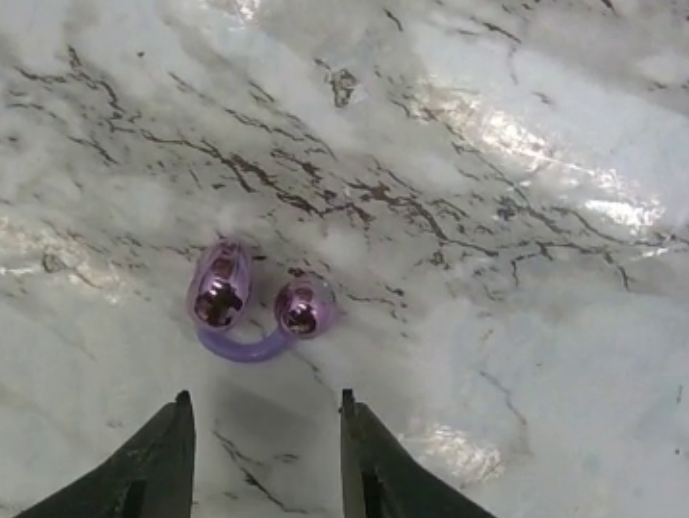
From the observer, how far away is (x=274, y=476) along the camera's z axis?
168 millimetres

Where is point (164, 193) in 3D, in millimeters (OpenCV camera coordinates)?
(-37, -13, 154)

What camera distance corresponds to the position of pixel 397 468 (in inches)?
4.14

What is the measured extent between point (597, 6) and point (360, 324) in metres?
0.077

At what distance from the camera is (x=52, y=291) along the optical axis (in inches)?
6.19

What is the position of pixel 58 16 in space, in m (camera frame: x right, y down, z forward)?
(-0.055, -0.047, 0.147)

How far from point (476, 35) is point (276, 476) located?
102 mm

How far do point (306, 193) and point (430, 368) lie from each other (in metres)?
0.046

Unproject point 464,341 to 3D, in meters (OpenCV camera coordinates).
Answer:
(0.026, 0.018, 0.164)

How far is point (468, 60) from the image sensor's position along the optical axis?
0.153 meters

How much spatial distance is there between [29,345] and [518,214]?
0.353 ft

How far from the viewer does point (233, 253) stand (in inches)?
5.99

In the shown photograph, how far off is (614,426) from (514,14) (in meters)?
0.090

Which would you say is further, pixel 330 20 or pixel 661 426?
pixel 661 426

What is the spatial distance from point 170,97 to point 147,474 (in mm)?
79

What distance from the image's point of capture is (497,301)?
0.163 meters

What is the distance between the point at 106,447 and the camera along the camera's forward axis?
0.541 feet

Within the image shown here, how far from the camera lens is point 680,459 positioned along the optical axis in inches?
6.78

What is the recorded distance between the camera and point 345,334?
162mm
